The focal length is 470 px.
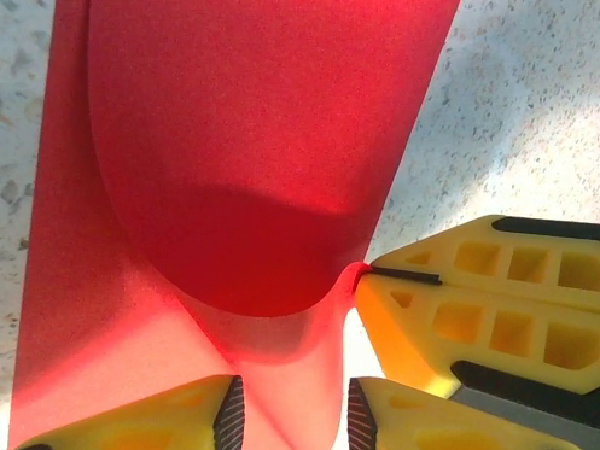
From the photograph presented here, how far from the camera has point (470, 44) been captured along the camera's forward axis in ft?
0.475

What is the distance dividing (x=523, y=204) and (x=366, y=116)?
0.142m

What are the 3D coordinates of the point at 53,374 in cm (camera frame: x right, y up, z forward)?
(-4.9, -3.0, 9.2)

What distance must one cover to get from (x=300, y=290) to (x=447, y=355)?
0.147 ft

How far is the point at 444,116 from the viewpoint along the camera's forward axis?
0.151 metres

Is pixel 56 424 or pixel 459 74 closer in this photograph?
pixel 56 424

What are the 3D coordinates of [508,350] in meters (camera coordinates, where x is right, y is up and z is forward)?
(0.049, -0.029, 0.110)

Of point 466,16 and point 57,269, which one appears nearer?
point 57,269

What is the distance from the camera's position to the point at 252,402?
0.467 feet

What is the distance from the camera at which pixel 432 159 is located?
0.157m

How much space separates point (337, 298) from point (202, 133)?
7.6 centimetres

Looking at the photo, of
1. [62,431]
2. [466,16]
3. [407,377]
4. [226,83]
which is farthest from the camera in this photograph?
[466,16]

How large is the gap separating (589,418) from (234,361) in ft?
0.271

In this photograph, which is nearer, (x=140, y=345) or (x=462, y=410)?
(x=462, y=410)

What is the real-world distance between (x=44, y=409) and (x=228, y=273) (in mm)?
48

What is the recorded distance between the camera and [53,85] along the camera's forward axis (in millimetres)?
72

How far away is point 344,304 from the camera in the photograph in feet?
0.506

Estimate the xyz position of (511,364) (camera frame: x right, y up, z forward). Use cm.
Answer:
(4.5, -3.0, 10.0)

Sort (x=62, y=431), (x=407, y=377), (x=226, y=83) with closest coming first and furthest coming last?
(x=62, y=431)
(x=226, y=83)
(x=407, y=377)

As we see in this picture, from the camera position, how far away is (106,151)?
0.268 feet

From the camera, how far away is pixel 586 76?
0.721ft

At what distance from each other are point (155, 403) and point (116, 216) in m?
0.035

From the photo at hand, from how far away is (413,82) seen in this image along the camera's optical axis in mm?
133
